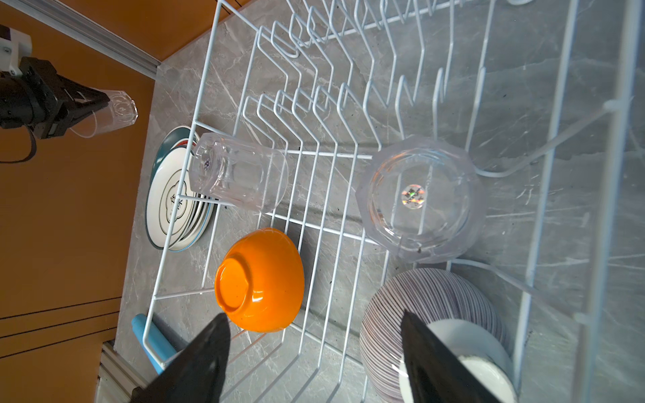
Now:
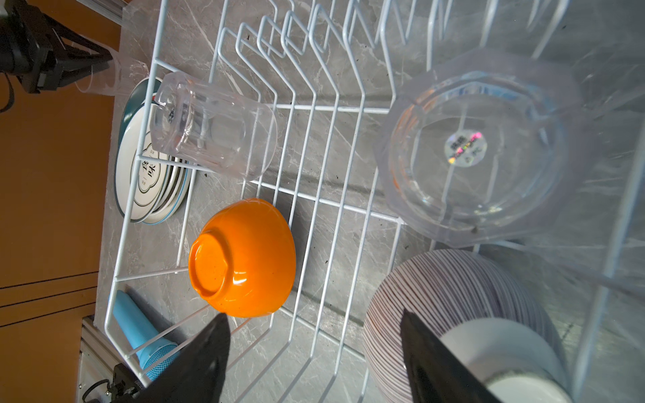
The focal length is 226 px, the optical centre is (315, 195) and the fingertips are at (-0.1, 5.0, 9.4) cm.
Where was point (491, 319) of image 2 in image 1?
[451, 320]
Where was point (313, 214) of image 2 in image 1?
[319, 241]
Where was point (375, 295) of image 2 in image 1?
[368, 306]
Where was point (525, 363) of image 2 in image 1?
[473, 351]
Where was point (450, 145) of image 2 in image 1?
[405, 194]
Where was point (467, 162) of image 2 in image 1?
[415, 205]
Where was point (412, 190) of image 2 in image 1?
[382, 224]
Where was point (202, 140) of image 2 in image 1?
[226, 181]
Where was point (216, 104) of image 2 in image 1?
[239, 153]
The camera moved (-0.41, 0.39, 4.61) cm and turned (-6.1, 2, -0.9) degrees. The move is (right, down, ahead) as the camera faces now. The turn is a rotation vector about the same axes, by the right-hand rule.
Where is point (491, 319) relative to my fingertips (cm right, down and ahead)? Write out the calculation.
In image 1: (451, 320)
Lens distortion: small
With the camera's turn undone = (451, 320) rotated by (6.1, -2, 0.9) degrees = (432, 290)
Parallax in x = 432 − 491 = -59 px
Pixels from centre = 432 − 315 = 117 px
Depth = (focal length × move right − pixels from centre × move ahead) / parallax = (226 × (-0.41) − 117 × 4.61) / (-59) = (-92.66 − 539.37) / (-59) = -632.03 / (-59) = 10.7 cm
Right of the camera ≈ 8.4 cm
Down from the camera ≈ 5.5 cm
From the fingertips = (right, down, depth) − fingertips = (8.4, 5.5, 10.7) − (-0.1, 5.0, 9.4) = (8.5, 0.5, 1.3) cm
Between the fingers? no
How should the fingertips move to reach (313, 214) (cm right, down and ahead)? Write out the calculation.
In image 1: (319, 241)
Lens distortion: small
With the camera's turn undone = (319, 241) rotated by (6.1, -2, 0.9) degrees = (311, 216)
Parallax in x = 311 − 313 = -2 px, too small to triangulate
Estimated depth ≈ 23.6 cm
Right of the camera = (x − centre x) × depth / focal length = (313 − 315) × 23.6 / 226 = -0.2 cm
Down from the camera = (y − centre y) × depth / focal length = (214 − 195) × 23.6 / 226 = 2.0 cm
From the fingertips = (right, down, depth) − fingertips = (-0.2, 2.0, 23.6) − (-0.1, 5.0, 9.4) = (-0.1, -3.0, 14.2) cm
Between the fingers? no
